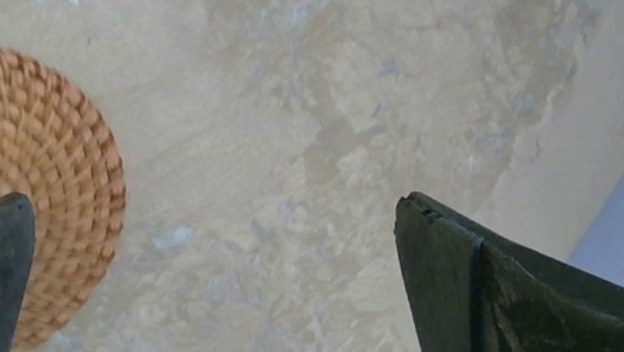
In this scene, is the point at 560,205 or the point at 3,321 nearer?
the point at 3,321

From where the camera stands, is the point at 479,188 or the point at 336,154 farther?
the point at 479,188

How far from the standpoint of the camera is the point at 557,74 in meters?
0.357

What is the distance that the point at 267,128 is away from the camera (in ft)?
0.790

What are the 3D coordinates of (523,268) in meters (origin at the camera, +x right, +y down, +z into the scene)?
(0.031, 0.014, 0.100)

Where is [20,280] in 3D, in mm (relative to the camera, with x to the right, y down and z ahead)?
(-66, 24, 133)

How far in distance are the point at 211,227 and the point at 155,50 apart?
73 millimetres

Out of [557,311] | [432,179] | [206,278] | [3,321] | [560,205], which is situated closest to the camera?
[557,311]

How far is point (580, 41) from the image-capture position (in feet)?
1.187

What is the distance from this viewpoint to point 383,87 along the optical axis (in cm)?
27.4

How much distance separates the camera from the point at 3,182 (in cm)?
17.6

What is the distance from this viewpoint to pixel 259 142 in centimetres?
24.0

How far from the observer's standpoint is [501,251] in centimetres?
10.8

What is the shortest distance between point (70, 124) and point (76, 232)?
37 mm

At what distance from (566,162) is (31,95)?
315mm

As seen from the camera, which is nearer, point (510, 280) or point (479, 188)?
point (510, 280)

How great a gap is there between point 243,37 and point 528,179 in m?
0.211

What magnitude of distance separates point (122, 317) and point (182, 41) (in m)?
0.102

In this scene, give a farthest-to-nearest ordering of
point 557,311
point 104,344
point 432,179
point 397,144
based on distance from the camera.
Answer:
point 432,179, point 397,144, point 104,344, point 557,311

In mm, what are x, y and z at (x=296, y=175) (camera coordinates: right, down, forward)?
(-8, -1, 257)

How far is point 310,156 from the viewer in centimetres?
25.9

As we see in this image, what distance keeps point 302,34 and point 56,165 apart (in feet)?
0.348

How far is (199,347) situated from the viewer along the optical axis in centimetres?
25.0
